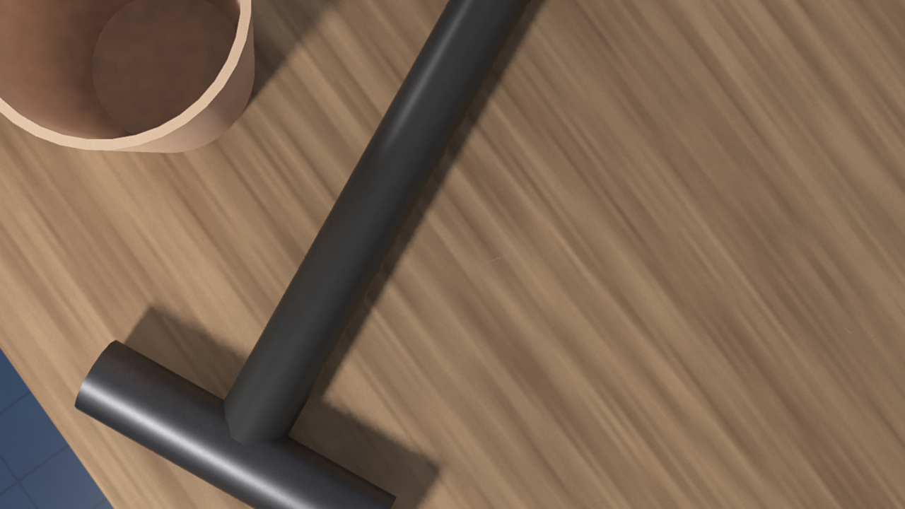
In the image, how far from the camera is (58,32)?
515 millimetres

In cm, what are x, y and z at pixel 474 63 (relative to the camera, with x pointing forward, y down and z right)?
(52.8, -6.5, 0.8)

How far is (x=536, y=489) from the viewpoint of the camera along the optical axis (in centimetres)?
54.3

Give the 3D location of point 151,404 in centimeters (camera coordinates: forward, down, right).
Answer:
(51.9, 5.0, -10.0)

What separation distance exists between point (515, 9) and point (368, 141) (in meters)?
0.07

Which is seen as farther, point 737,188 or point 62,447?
point 62,447

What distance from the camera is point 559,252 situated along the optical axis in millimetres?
548

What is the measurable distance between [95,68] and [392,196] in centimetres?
11.7

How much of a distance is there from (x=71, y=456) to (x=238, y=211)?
89.8cm

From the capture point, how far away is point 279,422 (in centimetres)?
52.2

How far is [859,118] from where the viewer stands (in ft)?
1.81

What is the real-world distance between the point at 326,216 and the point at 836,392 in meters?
0.19

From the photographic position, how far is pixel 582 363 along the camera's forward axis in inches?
21.48

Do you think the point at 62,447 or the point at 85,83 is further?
the point at 62,447

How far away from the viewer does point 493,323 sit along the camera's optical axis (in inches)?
21.51

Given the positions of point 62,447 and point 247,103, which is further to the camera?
point 62,447

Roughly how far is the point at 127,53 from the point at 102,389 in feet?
0.39

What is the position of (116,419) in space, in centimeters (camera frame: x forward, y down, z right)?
(52.1, 5.5, -11.2)

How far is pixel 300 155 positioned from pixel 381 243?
0.05m

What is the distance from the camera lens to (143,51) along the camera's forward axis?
21.59 inches

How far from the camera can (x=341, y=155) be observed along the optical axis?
1.805 ft
